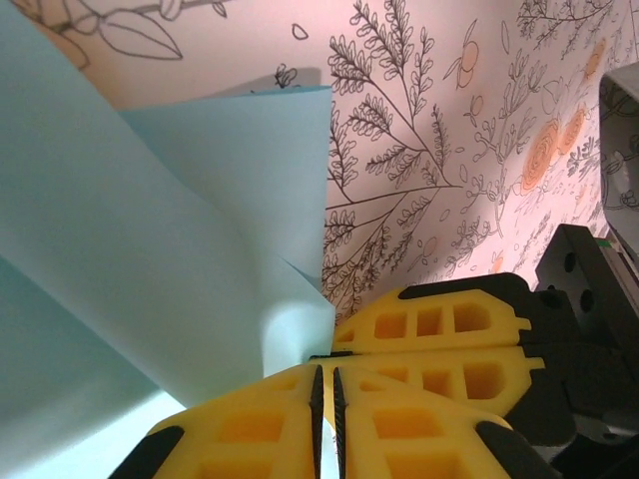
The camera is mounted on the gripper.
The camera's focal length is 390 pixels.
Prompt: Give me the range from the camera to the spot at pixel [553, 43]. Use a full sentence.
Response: The spot at pixel [553, 43] sits 15.8 cm from the camera.

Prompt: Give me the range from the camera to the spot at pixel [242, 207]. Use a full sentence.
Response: The spot at pixel [242, 207] sits 8.3 cm from the camera.

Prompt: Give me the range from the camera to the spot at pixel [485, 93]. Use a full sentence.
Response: The spot at pixel [485, 93] sits 13.6 cm from the camera.

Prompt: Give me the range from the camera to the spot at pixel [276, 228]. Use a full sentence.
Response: The spot at pixel [276, 228] sits 9.1 cm from the camera.

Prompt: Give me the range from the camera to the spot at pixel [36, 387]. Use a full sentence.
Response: The spot at pixel [36, 387] sits 6.8 cm from the camera.

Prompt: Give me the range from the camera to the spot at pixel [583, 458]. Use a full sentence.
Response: The spot at pixel [583, 458] sits 10.0 cm from the camera.

